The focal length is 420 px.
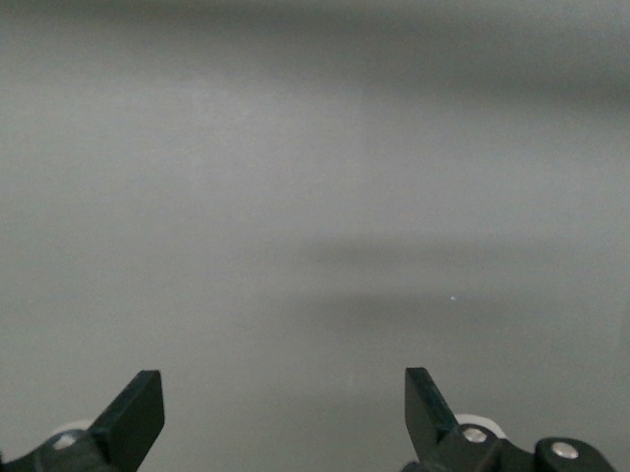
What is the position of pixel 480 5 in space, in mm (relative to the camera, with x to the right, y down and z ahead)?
(203, -283, 510)

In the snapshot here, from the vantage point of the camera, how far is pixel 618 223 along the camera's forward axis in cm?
56.7

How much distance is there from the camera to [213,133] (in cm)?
52.2

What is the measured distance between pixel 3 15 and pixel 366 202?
490 mm

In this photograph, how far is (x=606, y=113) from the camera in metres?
0.54

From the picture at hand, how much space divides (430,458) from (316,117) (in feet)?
1.55

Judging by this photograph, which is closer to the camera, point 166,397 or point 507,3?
point 507,3

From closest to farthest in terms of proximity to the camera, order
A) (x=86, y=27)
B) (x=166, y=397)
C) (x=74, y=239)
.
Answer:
(x=86, y=27) → (x=74, y=239) → (x=166, y=397)

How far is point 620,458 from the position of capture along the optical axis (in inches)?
25.01

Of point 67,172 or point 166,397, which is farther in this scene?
point 166,397

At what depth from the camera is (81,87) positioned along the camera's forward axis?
50.5 centimetres

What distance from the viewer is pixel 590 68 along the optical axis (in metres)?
0.53

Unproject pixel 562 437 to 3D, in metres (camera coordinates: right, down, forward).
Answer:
(0.374, 0.304, 0.624)

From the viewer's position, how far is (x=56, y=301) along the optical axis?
552mm

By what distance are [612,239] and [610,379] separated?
211mm

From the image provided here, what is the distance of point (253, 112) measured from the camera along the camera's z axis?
520 millimetres

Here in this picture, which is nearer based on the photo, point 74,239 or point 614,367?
point 74,239

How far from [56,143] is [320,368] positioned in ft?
1.49

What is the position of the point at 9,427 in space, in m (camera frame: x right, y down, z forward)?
(-0.435, 0.272, 0.581)

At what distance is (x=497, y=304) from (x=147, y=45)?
56.8 centimetres

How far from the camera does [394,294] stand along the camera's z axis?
0.57m

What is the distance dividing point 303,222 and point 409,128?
0.598ft

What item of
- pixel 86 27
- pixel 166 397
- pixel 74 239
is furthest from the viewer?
pixel 166 397
